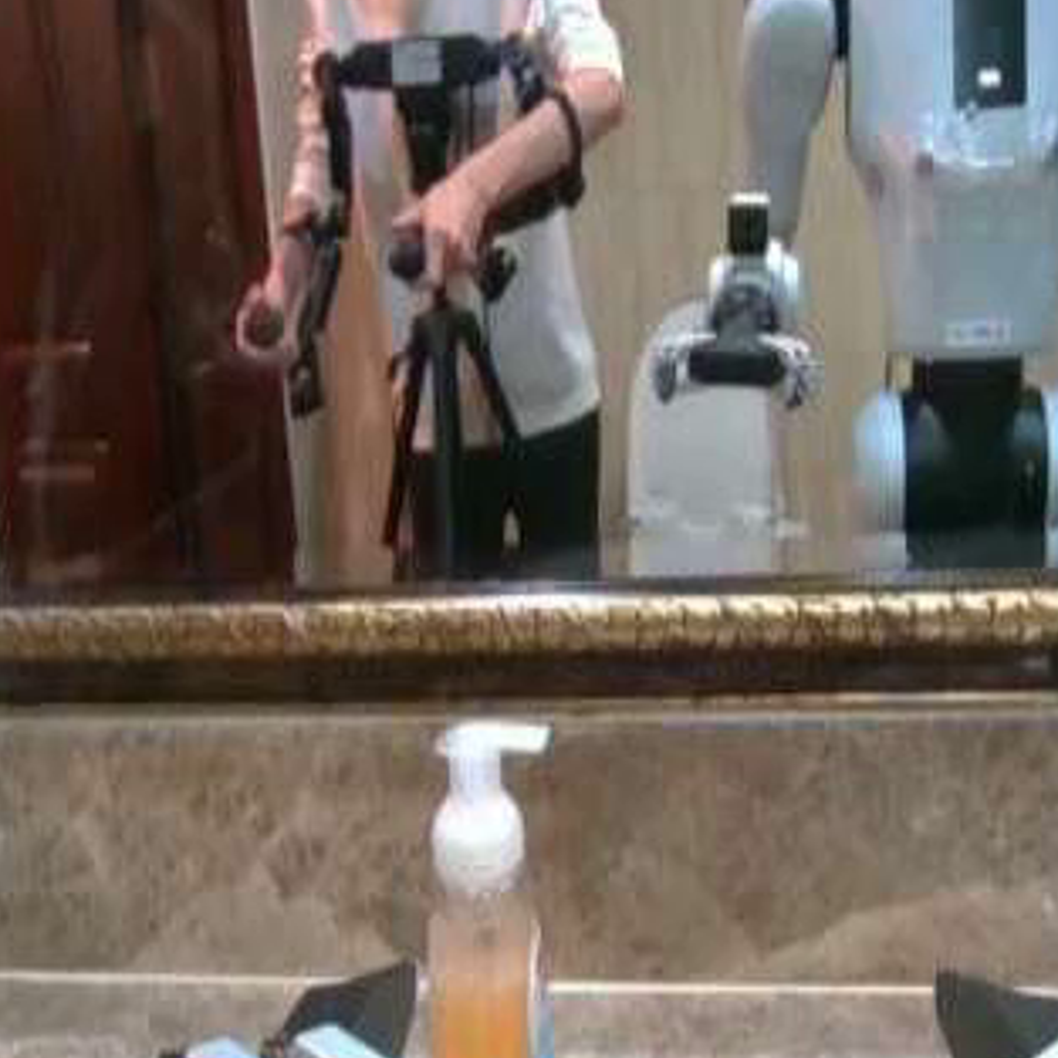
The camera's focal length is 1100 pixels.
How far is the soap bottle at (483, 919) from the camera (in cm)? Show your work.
Physical size ≈ 4.8 cm
Edges: (430, 920), (535, 919)
Size in pixels = sqrt((535 - 430)^2 + (920 - 919)^2) = 105 px
Depth = focal length * physical size / size in pixels = 1100 * 4.8 / 105 = 50.3 cm
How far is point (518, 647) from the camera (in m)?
0.555
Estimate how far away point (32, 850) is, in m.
0.627
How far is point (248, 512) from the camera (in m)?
2.039
